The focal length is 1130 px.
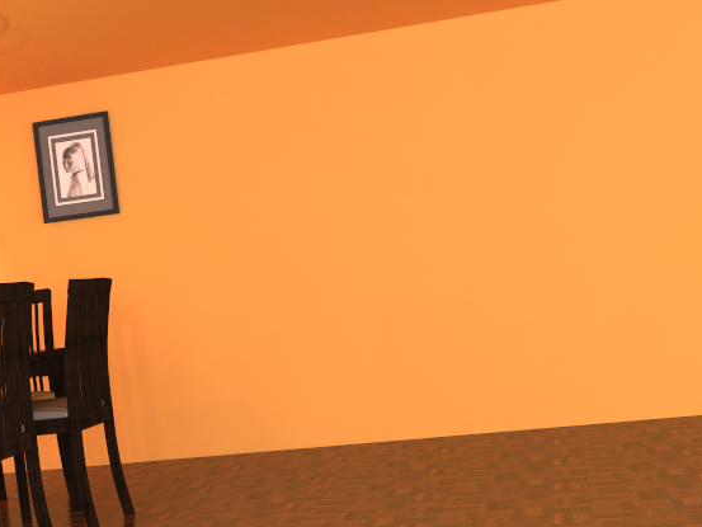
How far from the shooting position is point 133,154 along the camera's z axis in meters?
4.94

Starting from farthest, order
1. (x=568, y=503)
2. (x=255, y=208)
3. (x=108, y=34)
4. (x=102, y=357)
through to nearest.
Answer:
(x=255, y=208), (x=108, y=34), (x=102, y=357), (x=568, y=503)

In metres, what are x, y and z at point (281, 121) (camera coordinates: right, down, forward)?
(-0.30, -0.61, 4.82)

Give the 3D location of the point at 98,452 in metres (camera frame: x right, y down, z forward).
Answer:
(-1.13, 0.85, 4.98)

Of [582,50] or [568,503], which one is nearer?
[568,503]

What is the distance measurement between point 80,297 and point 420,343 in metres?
1.68

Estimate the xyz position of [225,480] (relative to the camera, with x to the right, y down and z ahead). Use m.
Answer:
(-0.47, 0.82, 4.20)

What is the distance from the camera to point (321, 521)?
3304 millimetres

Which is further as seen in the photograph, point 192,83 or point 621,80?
point 192,83

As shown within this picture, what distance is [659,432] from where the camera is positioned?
423cm

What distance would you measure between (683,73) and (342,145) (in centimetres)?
139

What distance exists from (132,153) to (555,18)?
1.88 metres

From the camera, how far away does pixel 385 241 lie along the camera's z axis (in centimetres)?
475

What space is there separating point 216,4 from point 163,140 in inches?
42.5

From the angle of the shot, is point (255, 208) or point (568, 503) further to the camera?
point (255, 208)

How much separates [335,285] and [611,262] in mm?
1130

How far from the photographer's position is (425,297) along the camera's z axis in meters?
4.72

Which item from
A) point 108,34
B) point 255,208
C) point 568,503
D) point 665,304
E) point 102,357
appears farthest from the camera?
point 255,208

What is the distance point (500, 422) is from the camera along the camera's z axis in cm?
467

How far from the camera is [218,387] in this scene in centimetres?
488

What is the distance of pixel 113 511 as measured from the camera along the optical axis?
12.6 feet

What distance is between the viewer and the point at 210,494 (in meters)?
3.94

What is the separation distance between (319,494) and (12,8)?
190 cm
